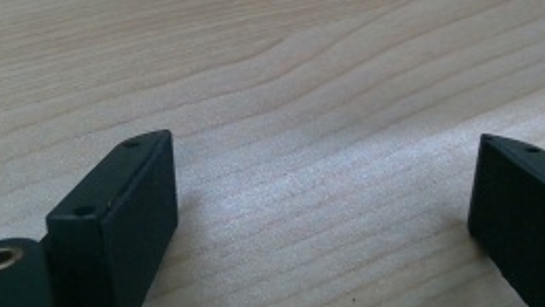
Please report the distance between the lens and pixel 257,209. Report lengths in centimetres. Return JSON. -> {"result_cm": 11.1}
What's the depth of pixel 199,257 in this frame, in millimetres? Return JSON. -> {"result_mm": 106}
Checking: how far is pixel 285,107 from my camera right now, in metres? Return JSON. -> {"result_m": 0.123}
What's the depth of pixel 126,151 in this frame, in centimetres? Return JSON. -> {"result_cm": 8.3}
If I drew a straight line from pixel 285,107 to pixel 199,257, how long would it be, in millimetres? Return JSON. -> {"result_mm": 45}
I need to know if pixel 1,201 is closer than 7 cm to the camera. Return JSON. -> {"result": false}
